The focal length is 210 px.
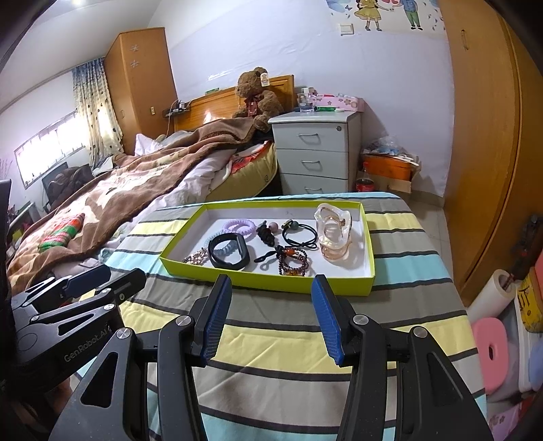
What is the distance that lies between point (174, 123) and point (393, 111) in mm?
2092

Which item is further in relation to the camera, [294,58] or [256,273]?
[294,58]

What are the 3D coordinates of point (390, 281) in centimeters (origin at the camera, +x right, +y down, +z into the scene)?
(14.3, 6.4, 21.4)

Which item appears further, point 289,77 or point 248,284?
point 289,77

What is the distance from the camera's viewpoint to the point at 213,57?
136.5 centimetres

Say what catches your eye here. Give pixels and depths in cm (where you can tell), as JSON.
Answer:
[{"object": "lime-green shallow box", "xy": [268, 282], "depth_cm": 22.4}, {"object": "black fitness band", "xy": [228, 256]}]

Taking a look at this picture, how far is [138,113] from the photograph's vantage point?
1.58 meters

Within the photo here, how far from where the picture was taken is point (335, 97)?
39.36 inches

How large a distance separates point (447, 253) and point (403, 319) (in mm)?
970

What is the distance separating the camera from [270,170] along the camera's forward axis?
1090 mm

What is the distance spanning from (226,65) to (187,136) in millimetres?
803

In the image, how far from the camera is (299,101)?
1177 mm

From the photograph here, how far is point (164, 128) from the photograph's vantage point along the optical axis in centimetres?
186.9

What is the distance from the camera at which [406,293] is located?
0.19 metres

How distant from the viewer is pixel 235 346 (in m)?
0.18

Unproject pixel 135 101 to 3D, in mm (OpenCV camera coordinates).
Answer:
(-1366, -1287, 1507)

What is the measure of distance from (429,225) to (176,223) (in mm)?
1266

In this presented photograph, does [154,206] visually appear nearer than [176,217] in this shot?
No
